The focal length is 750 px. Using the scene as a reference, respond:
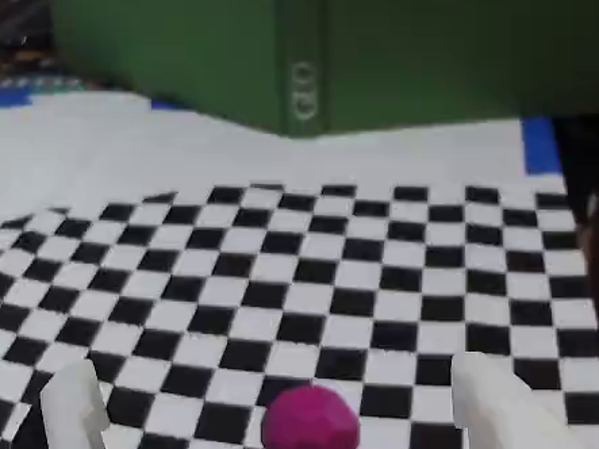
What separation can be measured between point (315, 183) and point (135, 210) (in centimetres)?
10.3

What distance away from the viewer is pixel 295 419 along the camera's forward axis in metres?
0.23

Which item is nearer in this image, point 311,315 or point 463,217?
point 311,315

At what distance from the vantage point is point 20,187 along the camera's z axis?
0.43 metres

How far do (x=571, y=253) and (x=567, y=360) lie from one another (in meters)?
0.08

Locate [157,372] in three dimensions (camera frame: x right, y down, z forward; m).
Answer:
(-0.060, 0.060, 0.295)

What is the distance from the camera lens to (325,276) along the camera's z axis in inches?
13.62

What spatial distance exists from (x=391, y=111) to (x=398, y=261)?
0.15 metres

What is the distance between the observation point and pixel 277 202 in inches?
15.89

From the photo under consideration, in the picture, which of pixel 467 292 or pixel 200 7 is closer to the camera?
pixel 467 292

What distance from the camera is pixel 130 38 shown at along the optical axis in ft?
1.69

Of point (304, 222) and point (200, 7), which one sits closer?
point (304, 222)

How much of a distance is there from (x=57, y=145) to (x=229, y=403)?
0.27m

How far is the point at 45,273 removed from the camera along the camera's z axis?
35.4 centimetres

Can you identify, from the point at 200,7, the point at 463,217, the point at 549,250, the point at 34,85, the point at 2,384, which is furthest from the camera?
the point at 34,85

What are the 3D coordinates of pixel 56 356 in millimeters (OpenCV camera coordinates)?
(-108, 56, 302)

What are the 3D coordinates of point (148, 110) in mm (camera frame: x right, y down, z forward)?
(-111, -82, 517)

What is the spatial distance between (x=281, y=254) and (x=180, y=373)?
9.1 centimetres

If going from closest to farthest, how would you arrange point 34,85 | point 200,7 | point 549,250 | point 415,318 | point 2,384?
point 2,384 → point 415,318 → point 549,250 → point 200,7 → point 34,85

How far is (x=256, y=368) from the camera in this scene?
0.30m

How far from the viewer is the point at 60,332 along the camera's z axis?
316mm

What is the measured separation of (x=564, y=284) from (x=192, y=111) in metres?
0.29

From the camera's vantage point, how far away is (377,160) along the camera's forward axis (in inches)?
17.38
